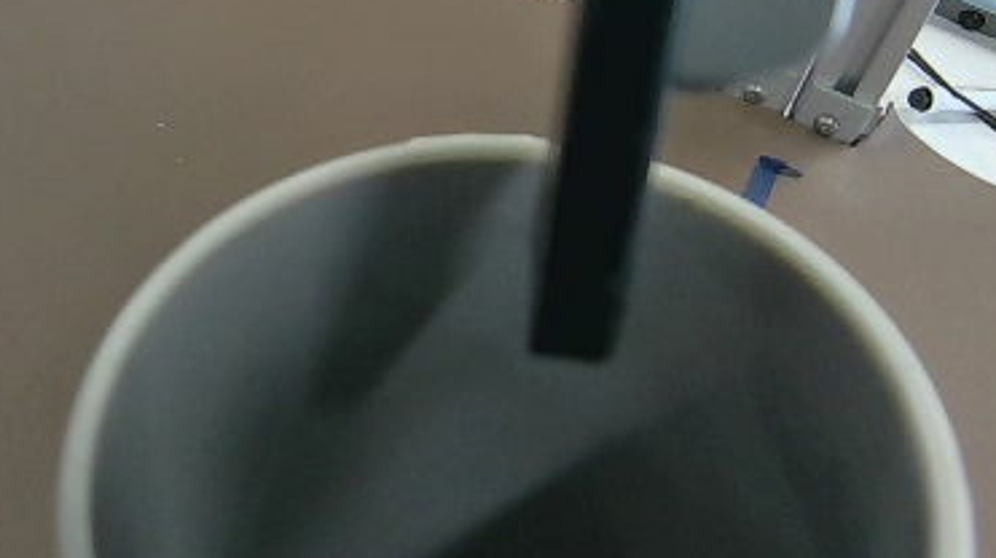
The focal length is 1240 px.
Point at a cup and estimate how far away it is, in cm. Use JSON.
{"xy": [366, 529], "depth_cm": 16.7}
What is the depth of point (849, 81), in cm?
52.9
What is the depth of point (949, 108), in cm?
77.1
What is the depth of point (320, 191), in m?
0.142
